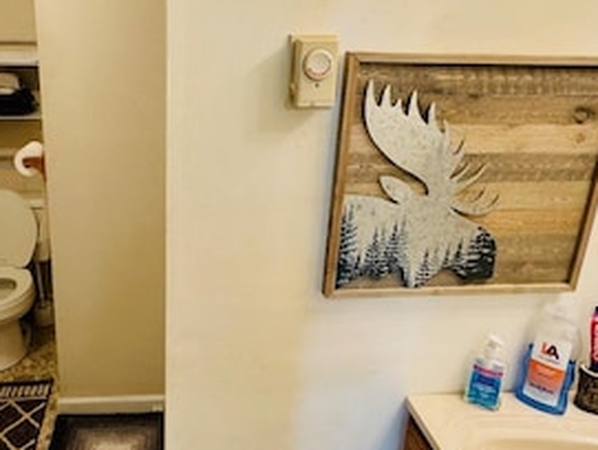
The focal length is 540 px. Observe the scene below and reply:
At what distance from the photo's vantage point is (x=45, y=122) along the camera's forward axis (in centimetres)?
192

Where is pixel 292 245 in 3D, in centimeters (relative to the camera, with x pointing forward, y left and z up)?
(111, 3, -4)

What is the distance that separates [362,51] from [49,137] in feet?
4.73

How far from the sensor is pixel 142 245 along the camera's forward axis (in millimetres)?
2182

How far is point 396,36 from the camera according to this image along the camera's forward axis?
1019mm

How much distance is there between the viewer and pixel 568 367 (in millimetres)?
1283

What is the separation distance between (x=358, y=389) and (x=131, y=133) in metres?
1.31

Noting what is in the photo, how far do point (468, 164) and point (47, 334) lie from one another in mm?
2534

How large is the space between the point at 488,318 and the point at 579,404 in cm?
26

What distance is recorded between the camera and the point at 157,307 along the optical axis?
7.48 feet

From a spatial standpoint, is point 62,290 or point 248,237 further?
point 62,290

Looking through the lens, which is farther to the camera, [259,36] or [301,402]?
[301,402]

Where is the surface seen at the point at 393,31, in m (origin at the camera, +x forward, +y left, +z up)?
(1.02, -0.16, 0.35)

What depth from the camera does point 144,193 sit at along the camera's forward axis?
2.10 metres

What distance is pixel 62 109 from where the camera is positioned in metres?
1.93

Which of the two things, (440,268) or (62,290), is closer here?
(440,268)

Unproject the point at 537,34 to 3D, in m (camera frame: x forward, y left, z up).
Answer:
(1.09, -0.42, 0.36)

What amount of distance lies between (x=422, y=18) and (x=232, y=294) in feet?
2.08

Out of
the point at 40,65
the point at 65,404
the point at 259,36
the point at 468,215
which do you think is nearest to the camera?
the point at 259,36

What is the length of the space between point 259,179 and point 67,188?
1301 millimetres

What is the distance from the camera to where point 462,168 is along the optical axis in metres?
1.12

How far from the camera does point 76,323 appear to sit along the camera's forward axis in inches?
87.2

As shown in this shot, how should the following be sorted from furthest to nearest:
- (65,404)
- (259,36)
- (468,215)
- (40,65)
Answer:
(65,404), (40,65), (468,215), (259,36)
